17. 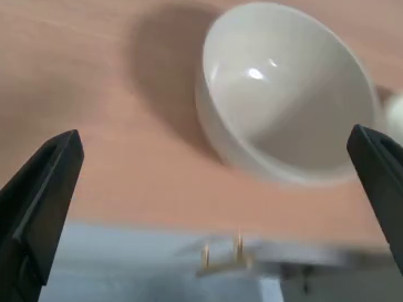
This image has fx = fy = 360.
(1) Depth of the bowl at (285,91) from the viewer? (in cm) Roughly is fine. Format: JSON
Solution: {"answer_cm": 31}
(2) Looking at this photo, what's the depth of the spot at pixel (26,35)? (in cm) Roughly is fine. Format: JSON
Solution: {"answer_cm": 24}
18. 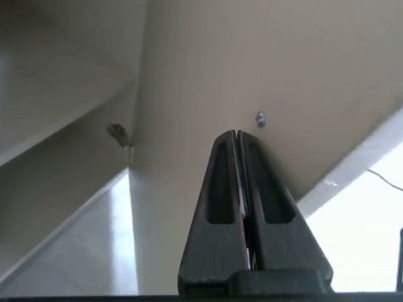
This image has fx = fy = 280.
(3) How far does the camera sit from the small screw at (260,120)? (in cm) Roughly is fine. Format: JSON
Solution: {"answer_cm": 14}
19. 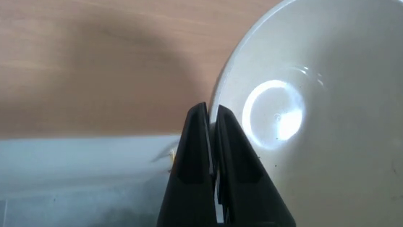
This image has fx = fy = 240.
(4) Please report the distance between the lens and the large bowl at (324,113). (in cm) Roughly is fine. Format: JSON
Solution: {"answer_cm": 18}
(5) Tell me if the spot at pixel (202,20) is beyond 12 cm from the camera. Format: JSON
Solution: {"answer": true}
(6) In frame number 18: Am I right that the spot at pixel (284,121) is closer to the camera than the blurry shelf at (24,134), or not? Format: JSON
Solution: {"answer": true}
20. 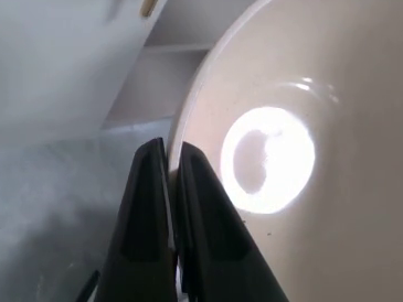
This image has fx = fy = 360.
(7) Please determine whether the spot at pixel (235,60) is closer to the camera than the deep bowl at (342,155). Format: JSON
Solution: {"answer": true}
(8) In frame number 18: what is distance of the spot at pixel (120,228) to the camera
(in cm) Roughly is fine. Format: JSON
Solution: {"answer_cm": 73}
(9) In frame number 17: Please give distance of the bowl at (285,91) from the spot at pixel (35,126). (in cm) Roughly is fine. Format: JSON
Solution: {"answer_cm": 20}
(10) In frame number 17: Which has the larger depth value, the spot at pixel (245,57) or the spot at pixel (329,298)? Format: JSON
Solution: {"answer": "spot at pixel (329,298)"}
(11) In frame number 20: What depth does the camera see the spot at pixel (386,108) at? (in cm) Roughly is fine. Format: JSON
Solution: {"answer_cm": 18}
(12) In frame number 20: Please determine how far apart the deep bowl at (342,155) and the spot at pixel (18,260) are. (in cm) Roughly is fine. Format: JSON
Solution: {"answer_cm": 72}
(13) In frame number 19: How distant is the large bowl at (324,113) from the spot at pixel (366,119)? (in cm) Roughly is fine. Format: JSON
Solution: {"answer_cm": 3}
